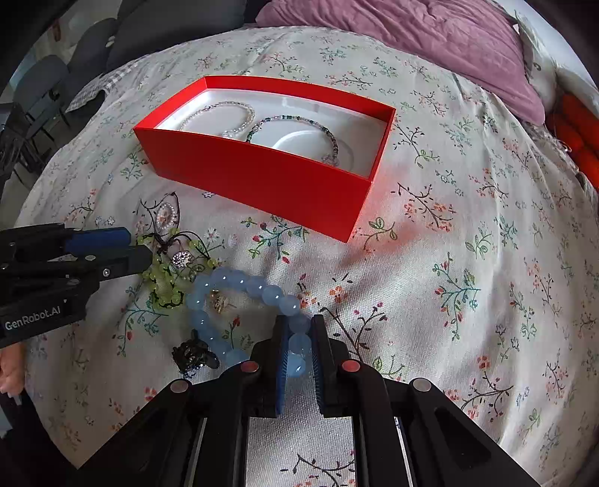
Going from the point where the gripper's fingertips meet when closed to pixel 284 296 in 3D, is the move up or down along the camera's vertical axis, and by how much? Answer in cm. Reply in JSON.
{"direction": "up", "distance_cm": 1.8}

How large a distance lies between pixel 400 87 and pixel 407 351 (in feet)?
1.04

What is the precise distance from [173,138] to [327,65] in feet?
0.84

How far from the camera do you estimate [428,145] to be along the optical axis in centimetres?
18.8

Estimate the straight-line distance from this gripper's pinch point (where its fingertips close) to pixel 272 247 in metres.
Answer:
0.05

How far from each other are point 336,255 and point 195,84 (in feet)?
0.66

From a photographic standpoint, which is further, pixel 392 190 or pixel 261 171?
pixel 392 190

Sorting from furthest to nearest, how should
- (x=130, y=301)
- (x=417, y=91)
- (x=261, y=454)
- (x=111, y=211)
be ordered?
1. (x=417, y=91)
2. (x=111, y=211)
3. (x=130, y=301)
4. (x=261, y=454)

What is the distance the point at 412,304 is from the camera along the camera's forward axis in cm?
12.6

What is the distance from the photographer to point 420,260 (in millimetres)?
135

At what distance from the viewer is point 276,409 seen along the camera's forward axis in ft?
0.21

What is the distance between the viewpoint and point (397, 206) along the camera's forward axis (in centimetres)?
15.8

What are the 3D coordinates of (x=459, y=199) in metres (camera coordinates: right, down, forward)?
(0.140, -0.056, 0.163)

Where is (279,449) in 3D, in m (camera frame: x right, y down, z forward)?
(-0.011, 0.094, 0.088)

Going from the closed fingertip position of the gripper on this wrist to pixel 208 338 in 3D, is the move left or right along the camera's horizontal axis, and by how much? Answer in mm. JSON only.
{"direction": "left", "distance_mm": 52}

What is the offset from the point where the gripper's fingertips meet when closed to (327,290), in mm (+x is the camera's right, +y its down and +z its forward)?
(14, -21, 0)

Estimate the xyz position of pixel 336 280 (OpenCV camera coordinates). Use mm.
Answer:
(20, 9, 132)

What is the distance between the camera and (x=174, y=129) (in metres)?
0.14

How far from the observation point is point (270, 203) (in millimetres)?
142

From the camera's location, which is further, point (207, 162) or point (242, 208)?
point (242, 208)

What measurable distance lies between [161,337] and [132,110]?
35.5cm

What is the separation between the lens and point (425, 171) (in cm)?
17.6

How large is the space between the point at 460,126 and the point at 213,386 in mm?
351

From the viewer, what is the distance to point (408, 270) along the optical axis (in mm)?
133

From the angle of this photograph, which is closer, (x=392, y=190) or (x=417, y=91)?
(x=392, y=190)

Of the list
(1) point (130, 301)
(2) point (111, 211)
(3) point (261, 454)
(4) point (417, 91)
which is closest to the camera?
(3) point (261, 454)

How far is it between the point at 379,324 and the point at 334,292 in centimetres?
3.2
